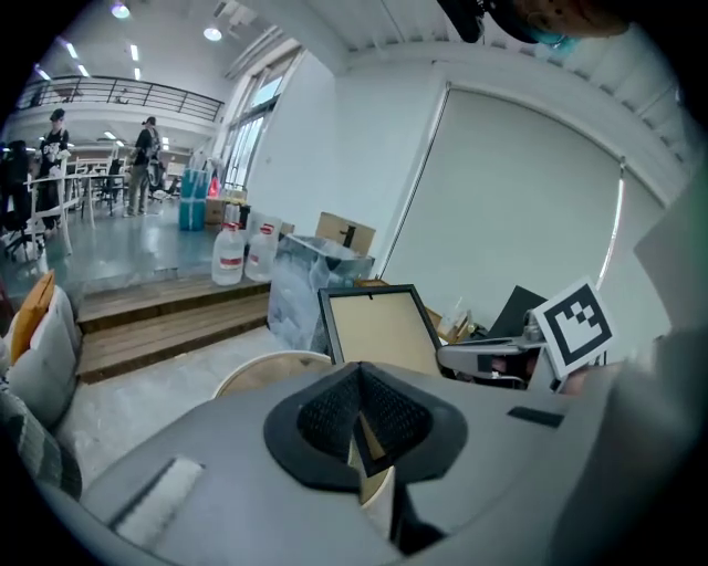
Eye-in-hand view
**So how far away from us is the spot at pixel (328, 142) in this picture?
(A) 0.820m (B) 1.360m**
B

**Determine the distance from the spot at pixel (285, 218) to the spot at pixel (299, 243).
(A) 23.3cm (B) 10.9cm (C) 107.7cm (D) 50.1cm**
C

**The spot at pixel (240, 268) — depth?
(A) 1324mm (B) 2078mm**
A

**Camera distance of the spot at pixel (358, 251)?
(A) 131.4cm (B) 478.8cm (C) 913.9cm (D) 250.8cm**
A

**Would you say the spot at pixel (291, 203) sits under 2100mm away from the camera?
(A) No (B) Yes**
B

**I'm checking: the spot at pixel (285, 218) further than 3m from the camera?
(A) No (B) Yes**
A

